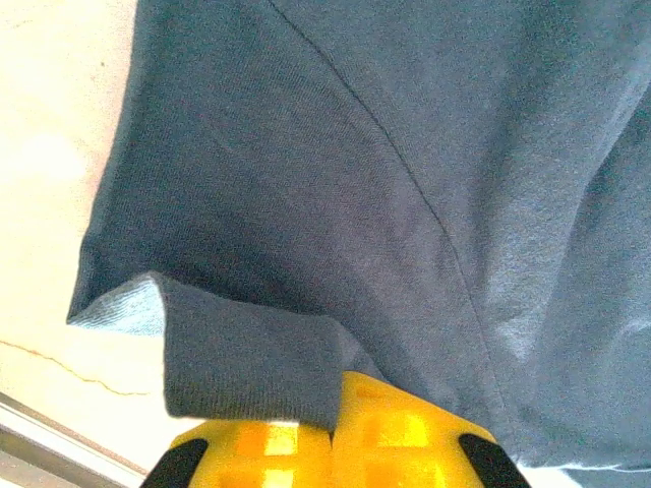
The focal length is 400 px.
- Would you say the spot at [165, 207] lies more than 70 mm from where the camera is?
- Yes
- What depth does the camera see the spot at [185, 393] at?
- 67 mm
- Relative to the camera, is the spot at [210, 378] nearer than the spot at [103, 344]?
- Yes
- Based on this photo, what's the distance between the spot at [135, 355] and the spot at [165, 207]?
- 55 mm
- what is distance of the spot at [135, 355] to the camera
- 131 mm
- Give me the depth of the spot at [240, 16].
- 97 mm
